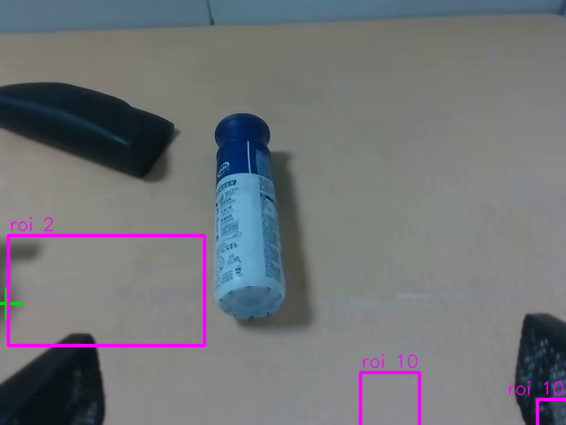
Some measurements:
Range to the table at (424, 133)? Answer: ~54.6 centimetres.
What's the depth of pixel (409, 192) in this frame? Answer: ~49.4 centimetres.
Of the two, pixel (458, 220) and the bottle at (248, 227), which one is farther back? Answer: Pixel (458, 220).
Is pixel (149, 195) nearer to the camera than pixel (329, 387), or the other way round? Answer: Pixel (329, 387).
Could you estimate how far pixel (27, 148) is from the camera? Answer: ~54.5 centimetres.
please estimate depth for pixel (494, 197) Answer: ~48.8 centimetres.
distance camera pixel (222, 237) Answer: ~39.0 centimetres.
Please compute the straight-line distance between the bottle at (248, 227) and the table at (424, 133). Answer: ~24.9 centimetres.
